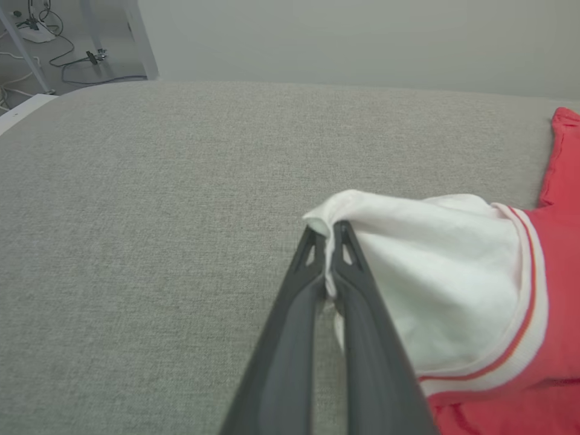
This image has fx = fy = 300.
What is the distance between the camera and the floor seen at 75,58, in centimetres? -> 135.5 centimetres.
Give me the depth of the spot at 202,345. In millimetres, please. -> 163 millimetres.
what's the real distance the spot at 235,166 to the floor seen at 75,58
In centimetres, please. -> 158.9 centimetres.
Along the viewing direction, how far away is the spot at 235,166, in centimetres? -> 25.1 centimetres.
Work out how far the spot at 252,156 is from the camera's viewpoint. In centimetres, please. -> 25.8 centimetres.
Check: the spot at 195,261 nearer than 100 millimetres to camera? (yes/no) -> No.
